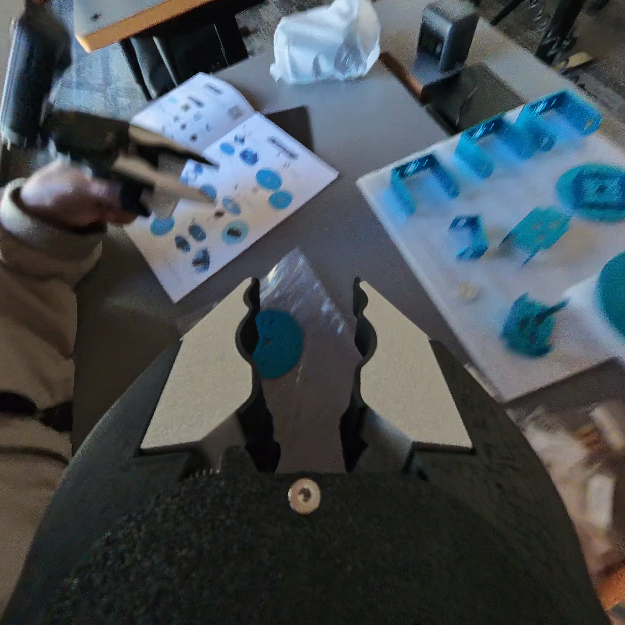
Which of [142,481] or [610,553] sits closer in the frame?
[142,481]

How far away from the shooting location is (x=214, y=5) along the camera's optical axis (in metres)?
0.724

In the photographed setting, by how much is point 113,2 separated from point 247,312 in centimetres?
115.5

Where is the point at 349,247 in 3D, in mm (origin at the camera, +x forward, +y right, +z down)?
(336, 45, -80)

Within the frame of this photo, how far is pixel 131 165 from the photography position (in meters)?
0.277

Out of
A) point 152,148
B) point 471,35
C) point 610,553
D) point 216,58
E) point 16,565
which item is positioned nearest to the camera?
point 610,553

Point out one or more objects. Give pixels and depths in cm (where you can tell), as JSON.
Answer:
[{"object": "crumpled white bag", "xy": [326, 40], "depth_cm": 41.2}, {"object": "clear plastic bag", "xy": [301, 287]}, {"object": "blue round disc", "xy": [280, 343], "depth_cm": 30.6}]

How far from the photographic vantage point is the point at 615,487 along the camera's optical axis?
0.219 meters

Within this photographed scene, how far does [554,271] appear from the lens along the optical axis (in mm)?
283

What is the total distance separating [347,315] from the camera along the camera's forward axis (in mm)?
306

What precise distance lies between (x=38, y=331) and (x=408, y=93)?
602 mm

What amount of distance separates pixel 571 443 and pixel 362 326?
0.814 feet

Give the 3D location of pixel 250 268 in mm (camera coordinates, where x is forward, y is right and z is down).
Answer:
(350, -82, -57)

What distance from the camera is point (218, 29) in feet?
2.596

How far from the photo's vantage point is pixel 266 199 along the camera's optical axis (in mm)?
387

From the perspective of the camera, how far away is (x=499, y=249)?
0.989 feet

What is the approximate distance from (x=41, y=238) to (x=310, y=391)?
35.9 cm

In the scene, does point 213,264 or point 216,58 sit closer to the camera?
point 213,264
